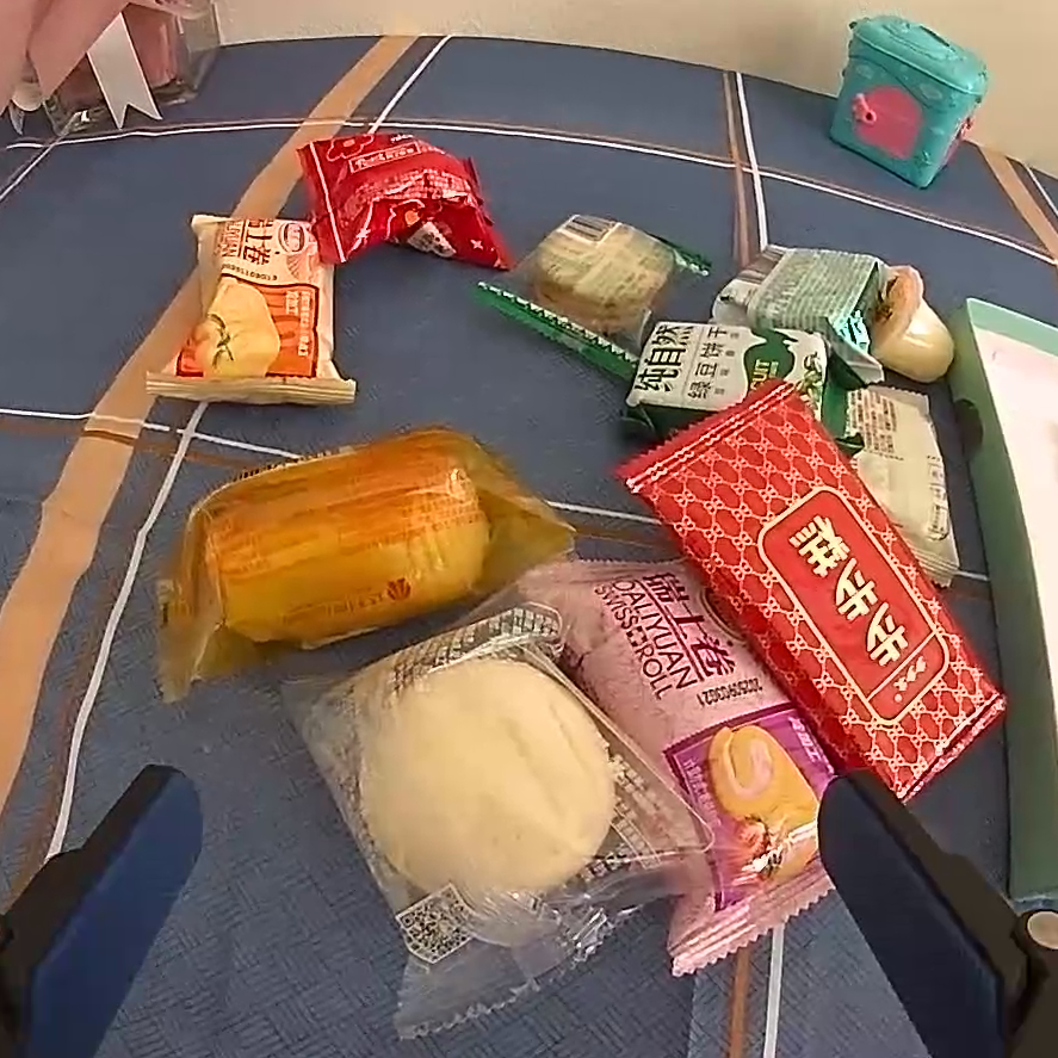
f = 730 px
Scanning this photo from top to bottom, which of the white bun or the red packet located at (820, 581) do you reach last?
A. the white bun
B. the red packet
A
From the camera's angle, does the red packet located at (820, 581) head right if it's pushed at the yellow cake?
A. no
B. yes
A
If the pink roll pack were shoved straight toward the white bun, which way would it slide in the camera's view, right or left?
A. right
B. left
B
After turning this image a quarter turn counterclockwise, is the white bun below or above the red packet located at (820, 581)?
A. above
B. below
B
